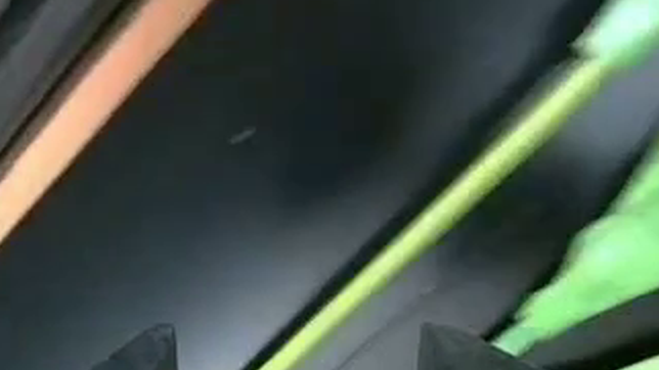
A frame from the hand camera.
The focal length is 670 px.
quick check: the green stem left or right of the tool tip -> Right for the green stem.
